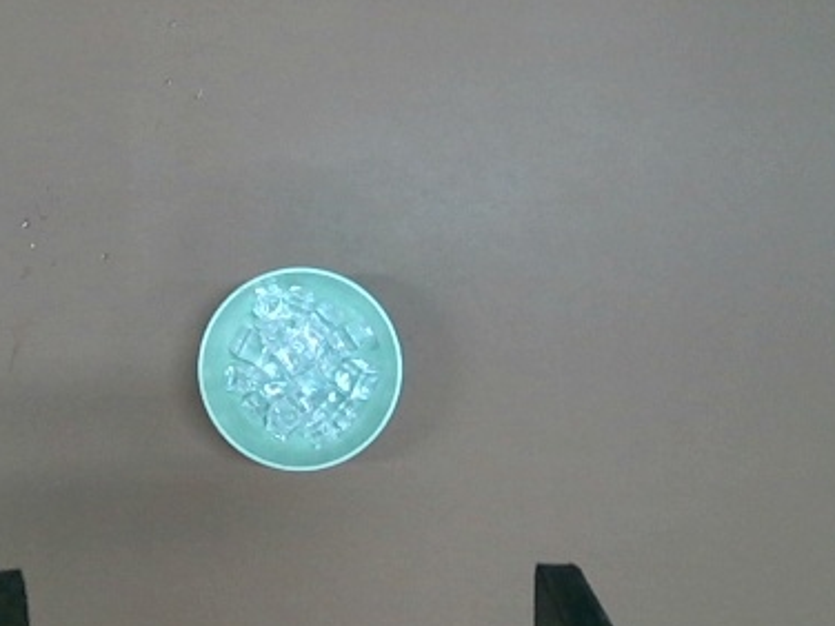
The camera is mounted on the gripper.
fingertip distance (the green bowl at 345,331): 17.1 in
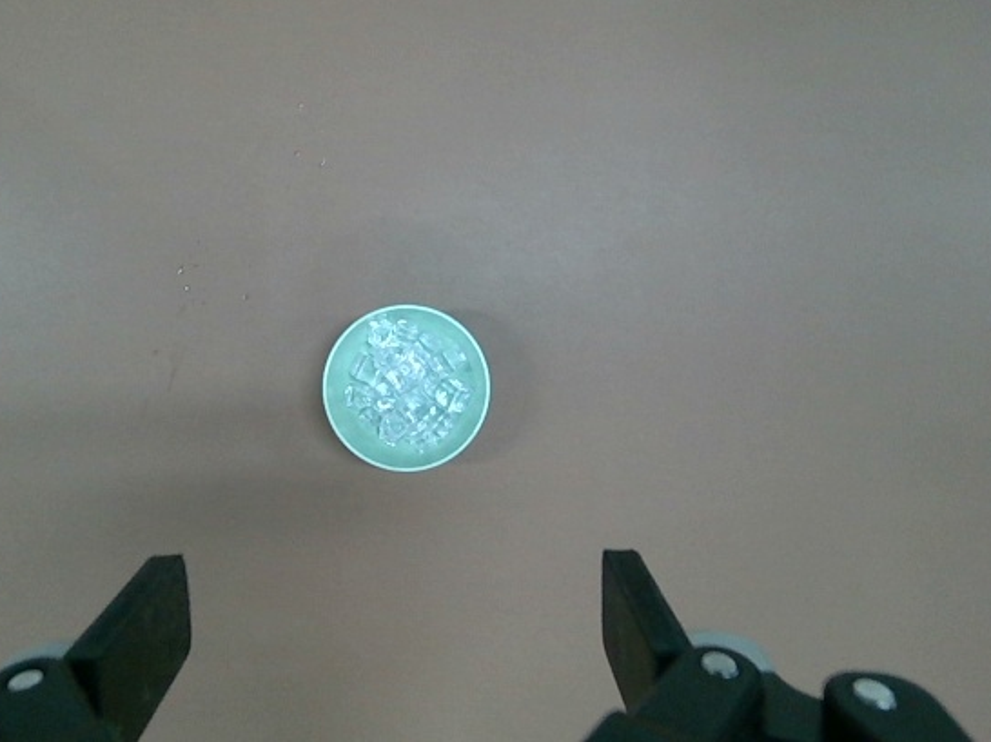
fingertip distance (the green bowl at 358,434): 16.9 in
